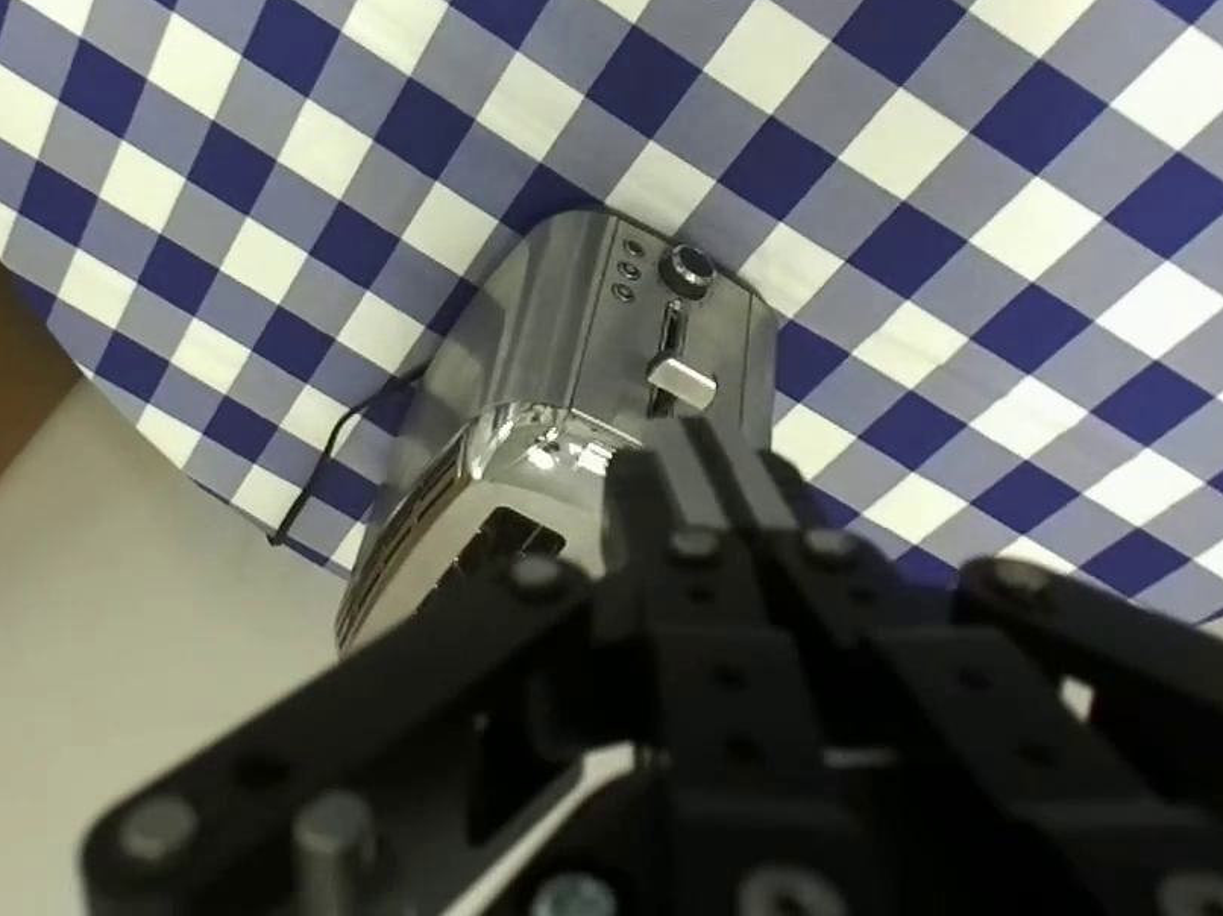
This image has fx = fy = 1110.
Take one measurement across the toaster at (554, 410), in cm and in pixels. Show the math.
Real size ≈ 24.0 cm
Endpoints: (355, 567), (727, 275)
Size in the image = √((727 − 355)² + (567 − 275)²) = 473 px
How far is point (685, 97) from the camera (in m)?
0.550
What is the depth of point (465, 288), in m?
0.641
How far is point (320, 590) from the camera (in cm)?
110.5
